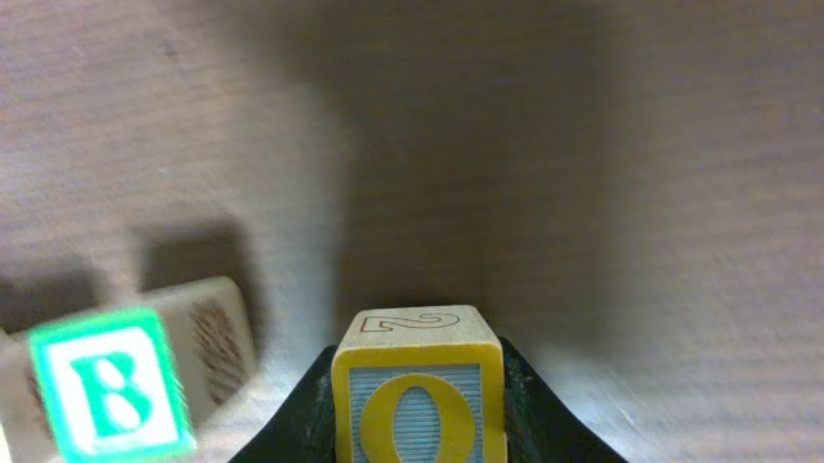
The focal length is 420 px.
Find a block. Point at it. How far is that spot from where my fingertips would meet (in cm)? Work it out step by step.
Where the fingertips would meet: at (407, 382), depth: about 9.5 cm
Block: at (419, 355), depth: about 7.3 cm
Forward = object depth - fingertip depth = 7.3 - 9.5 = -2.2 cm
Right of the fingertips: about 0.2 cm
Down from the fingertips: about -1.3 cm
Distance = sqrt(forward^2 + right^2 + down^2) = sqrt((-2.2)^2 + 0.2^2 + (-1.3)^2) = 2.6 cm
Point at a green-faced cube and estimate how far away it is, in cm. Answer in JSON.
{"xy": [104, 360], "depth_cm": 8.3}
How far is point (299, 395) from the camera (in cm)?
7.2
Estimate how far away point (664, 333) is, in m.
0.100
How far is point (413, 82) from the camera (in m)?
0.102
